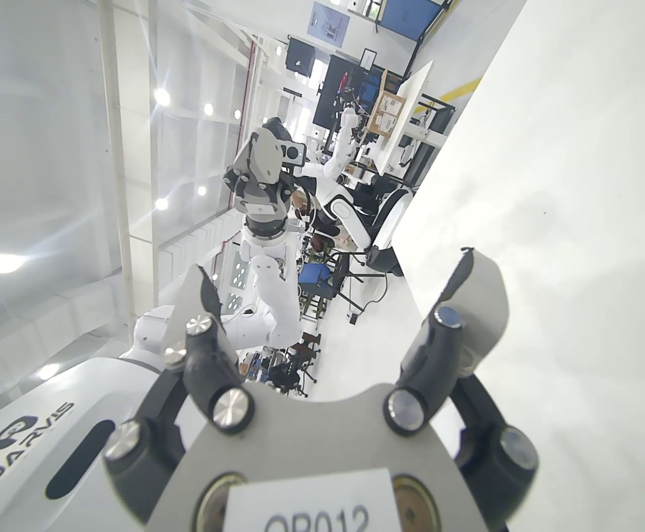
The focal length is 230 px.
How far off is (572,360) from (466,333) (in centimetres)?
15.6

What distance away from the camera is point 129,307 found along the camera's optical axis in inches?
149.32

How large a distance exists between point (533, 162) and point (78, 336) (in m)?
5.349

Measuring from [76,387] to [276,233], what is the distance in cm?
33.7

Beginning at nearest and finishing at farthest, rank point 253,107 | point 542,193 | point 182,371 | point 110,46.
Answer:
1. point 182,371
2. point 542,193
3. point 110,46
4. point 253,107

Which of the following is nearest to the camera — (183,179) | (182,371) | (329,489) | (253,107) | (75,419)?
(329,489)

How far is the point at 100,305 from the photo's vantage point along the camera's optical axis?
3.532 meters

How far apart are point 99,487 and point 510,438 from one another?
41.5cm

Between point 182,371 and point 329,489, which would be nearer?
point 329,489

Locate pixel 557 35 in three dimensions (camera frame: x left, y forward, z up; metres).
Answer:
(-0.262, 0.265, 0.256)

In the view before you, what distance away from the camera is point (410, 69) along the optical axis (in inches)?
146.60

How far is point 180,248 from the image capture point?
4101mm

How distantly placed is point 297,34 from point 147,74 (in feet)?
7.185

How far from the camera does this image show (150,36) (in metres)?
2.487

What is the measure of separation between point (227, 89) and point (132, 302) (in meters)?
4.121

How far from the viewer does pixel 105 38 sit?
7.595 feet

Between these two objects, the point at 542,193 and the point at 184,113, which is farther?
the point at 184,113

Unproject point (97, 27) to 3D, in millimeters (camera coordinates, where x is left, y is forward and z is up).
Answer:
(2524, 2307, 2337)

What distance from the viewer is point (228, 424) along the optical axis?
2.24 inches

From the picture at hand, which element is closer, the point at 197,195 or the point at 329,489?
the point at 329,489

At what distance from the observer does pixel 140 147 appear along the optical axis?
2.945 meters

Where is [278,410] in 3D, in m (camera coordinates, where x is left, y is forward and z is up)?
(0.017, 0.063, -0.045)

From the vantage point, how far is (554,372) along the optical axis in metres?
0.168
